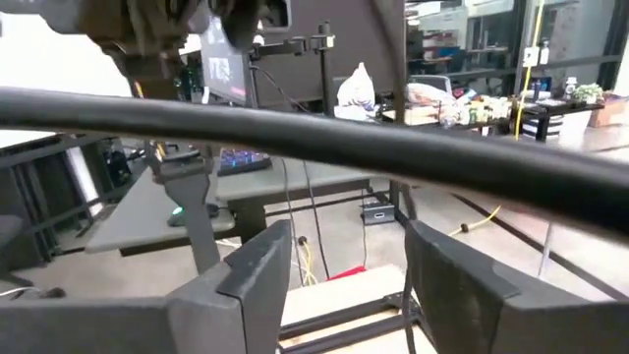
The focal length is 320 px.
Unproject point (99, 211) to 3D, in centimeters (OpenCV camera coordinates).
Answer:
(-199.8, 31.0, 284.1)

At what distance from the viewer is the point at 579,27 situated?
12.555 ft

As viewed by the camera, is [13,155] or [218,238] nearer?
[218,238]

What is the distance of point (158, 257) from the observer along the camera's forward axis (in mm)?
2318

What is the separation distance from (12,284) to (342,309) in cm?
234.3

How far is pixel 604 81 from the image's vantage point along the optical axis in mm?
4180

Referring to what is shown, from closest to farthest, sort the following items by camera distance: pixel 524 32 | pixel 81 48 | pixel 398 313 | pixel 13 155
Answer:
pixel 398 313 < pixel 13 155 < pixel 81 48 < pixel 524 32

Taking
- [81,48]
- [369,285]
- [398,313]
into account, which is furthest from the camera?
[81,48]

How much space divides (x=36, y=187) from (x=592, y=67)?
236.59 inches

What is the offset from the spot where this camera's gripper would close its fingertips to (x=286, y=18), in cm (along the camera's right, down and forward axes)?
(-3.2, -11.8, 8.8)

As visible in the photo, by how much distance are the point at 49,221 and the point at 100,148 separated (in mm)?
789

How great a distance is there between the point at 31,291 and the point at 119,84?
1.700 metres

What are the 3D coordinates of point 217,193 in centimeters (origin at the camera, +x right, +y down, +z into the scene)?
(-26.7, 4.0, 82.0)

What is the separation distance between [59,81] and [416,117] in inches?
102.59

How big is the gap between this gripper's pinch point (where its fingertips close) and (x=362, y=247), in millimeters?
2242

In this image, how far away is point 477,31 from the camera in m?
3.479

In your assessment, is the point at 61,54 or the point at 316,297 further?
the point at 61,54

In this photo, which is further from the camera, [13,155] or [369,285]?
[13,155]

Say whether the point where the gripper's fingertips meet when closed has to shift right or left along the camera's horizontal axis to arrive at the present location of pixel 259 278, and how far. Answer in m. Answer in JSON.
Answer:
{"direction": "left", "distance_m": 0.024}

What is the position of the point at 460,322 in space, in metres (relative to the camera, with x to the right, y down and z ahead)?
(0.032, 0.033, 0.072)

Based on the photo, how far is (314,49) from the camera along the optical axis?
1.162 metres

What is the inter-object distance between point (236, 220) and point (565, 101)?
2.618 metres

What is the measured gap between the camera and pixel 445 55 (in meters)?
3.532

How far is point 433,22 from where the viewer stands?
3.387 m

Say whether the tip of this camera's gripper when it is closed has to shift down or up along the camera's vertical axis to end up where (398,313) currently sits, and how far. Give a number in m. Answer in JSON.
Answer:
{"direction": "down", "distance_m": 0.267}

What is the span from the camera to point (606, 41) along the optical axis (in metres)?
3.962

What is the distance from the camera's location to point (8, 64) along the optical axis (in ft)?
6.751
